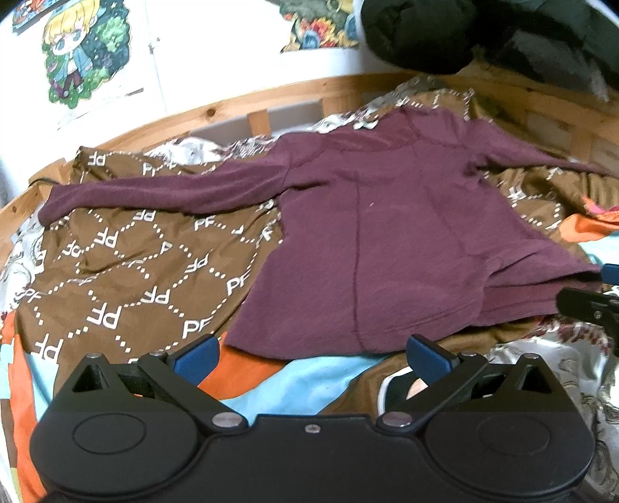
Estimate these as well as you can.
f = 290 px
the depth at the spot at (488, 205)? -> Its depth is about 35.2 cm.
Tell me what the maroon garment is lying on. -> The maroon garment is lying on a brown blanket with white lettering, spread over a bed.
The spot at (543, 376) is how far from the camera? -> It's 6.6 cm away.
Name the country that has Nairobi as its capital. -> Kenya
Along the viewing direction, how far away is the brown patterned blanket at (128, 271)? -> 29.6 cm from the camera.
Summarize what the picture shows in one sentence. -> A maroon long-sleeved garment is laid out on a bed with patterned covers, seen from behind a black gripper with blue pads.
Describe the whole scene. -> A maroon long-sleeved garment is spread out with its sleeves extended on a bed covered in several patterned fabrics. The bed has a wooden frame, and colorful cartoon-style pictures hang on the white wall behind it. Black gripper parts with blue pads are visible in the foreground.
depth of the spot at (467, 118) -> 48.1 cm.
